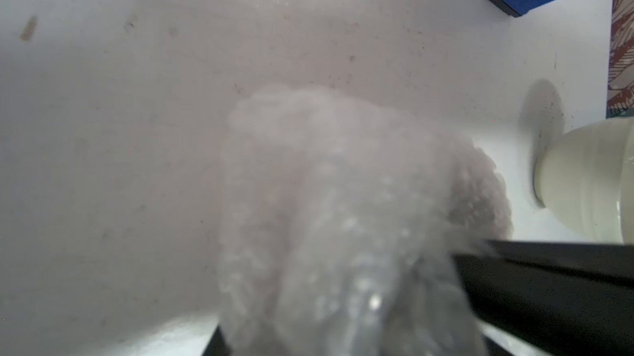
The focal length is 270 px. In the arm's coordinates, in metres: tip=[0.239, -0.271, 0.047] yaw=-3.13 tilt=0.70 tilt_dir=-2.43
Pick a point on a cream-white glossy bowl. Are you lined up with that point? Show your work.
Cream-white glossy bowl: at (599, 180)
Spot straight below the gripper: (242, 270)
Offset right in the picture ≈ 0.301 m
Offset up in the picture ≈ 0.023 m
Picture right, in the arm's axes = (cos(yaw), sin(yaw)) = (cos(-3.13), sin(-3.13)) = (-1.000, -0.012)
Picture up, in the arm's axes = (-sin(yaw), cos(yaw)) = (0.012, -1.000)
Move = offset right · picture right + offset up · picture up = 0.301 · (-1.000, -0.012) + 0.023 · (0.012, -1.000) = (-0.301, -0.027) m
New position = tip + move = (0.239, -0.271) + (-0.301, -0.027) = (-0.062, -0.298) m
Distance to move = √((-0.301)² + (-0.027)²) = 0.302 m
Lined up (within 0.02 m)? 0.302 ≥ 0.02, so no
